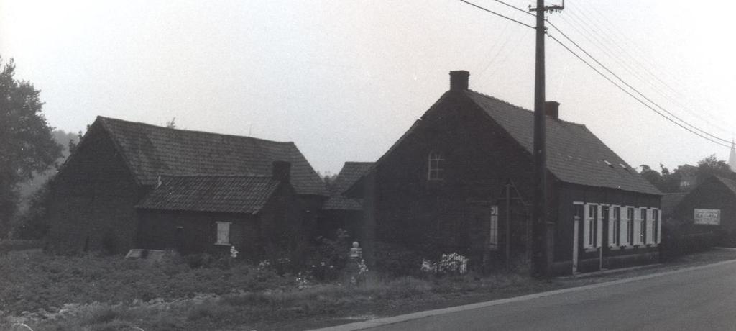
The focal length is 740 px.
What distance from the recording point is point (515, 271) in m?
25.5

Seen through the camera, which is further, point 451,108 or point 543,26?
point 451,108

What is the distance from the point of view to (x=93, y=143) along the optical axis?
138 feet

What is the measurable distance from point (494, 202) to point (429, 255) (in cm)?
345

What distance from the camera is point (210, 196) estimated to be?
37938mm

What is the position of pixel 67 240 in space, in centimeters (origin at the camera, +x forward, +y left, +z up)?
(4203, 1714, -429)

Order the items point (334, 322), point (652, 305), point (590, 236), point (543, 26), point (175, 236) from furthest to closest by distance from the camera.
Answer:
point (175, 236) → point (590, 236) → point (543, 26) → point (652, 305) → point (334, 322)

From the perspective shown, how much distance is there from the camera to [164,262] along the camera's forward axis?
108ft

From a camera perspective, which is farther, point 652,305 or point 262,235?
point 262,235

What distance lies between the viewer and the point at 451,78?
1280 inches

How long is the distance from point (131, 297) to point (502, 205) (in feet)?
50.1

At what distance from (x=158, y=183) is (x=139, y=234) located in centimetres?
318

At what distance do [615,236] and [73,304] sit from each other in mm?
24453

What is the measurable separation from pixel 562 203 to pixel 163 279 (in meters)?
15.5

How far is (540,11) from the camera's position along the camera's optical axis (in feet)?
77.9

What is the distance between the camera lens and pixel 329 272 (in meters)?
27.5

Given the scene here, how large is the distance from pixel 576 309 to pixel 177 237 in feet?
86.1

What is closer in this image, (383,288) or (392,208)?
(383,288)

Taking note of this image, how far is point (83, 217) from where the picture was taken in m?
41.8

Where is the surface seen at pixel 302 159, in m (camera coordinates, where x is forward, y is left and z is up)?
(53.03, 4.74, 0.44)

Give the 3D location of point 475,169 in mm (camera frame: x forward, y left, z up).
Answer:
(31031, -4532, -167)

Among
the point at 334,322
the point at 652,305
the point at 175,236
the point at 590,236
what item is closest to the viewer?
the point at 334,322

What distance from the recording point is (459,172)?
103 ft
